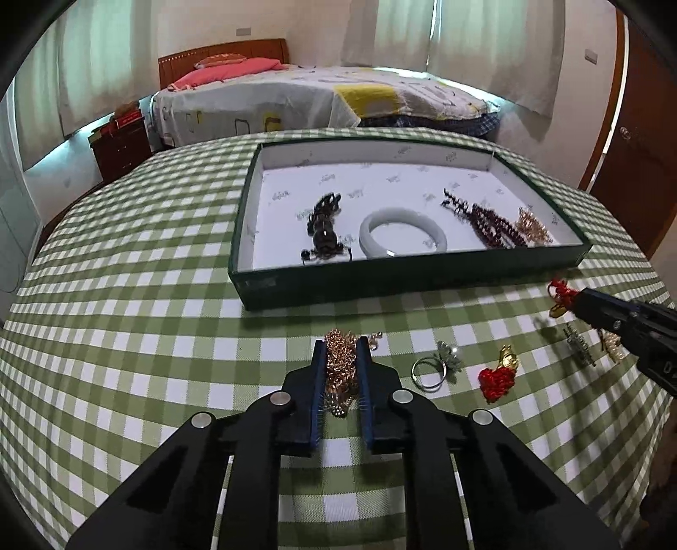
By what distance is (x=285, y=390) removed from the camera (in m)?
0.083

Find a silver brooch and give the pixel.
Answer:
(577, 345)

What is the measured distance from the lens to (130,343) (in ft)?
0.419

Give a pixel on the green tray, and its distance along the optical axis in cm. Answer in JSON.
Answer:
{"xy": [405, 281], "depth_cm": 15.6}

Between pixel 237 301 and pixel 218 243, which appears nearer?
pixel 237 301

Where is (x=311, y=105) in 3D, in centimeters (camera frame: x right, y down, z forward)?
(-7.1, -40.8, 49.3)

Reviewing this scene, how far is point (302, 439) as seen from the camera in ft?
0.202

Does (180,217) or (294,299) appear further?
(180,217)

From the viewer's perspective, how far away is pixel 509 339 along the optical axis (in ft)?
0.473

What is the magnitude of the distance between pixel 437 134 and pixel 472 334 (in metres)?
0.499

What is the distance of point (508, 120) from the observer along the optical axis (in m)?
1.181

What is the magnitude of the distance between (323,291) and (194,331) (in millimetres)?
84

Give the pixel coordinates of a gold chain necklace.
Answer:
[339,372]

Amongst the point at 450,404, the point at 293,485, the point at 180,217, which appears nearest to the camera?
the point at 293,485

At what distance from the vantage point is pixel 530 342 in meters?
0.142

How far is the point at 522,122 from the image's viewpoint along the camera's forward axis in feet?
3.675

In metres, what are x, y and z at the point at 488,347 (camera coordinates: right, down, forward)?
(0.091, 0.041, 0.141)

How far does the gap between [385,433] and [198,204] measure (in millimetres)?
264

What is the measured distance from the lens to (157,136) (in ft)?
4.763

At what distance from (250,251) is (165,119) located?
1.816 metres
